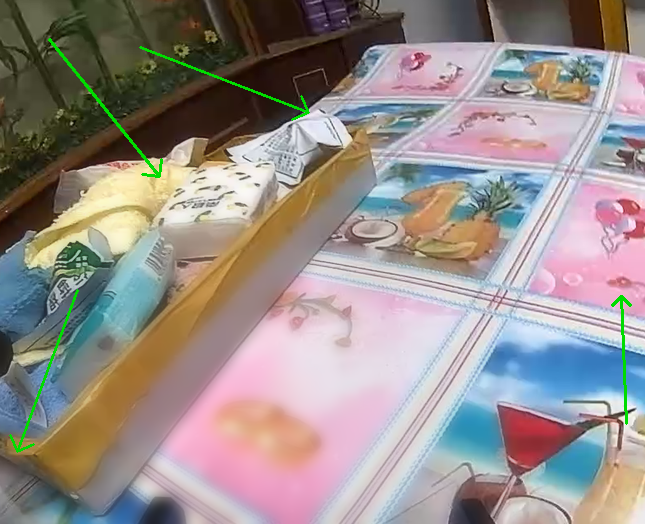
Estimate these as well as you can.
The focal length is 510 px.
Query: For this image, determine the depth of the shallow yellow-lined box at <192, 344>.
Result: approx. 0.211 m
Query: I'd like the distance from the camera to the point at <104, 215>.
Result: approx. 0.276 m
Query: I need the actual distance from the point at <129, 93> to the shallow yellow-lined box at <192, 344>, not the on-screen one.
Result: approx. 1.148 m
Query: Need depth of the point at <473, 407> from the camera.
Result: approx. 0.178 m
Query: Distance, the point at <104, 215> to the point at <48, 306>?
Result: approx. 0.070 m
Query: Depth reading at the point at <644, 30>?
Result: approx. 1.190 m
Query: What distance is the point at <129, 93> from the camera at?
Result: approx. 1.168 m
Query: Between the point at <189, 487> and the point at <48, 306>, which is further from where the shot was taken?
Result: the point at <48, 306>
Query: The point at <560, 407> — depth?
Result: approx. 0.166 m
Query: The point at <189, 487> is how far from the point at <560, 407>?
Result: approx. 0.146 m
